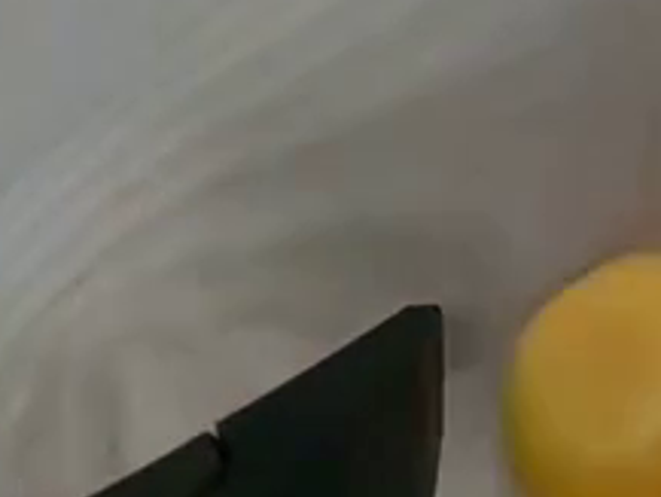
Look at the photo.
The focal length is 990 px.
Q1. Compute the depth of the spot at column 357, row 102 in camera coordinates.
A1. ~10.9 cm.

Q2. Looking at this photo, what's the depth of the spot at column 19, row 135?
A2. ~12.0 cm.

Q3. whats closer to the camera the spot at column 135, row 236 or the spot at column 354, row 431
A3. The spot at column 354, row 431.

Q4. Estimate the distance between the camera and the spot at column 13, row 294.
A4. ~12.7 cm.

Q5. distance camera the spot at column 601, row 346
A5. ~9.3 cm.

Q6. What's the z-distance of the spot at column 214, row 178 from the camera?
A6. ~11.6 cm.

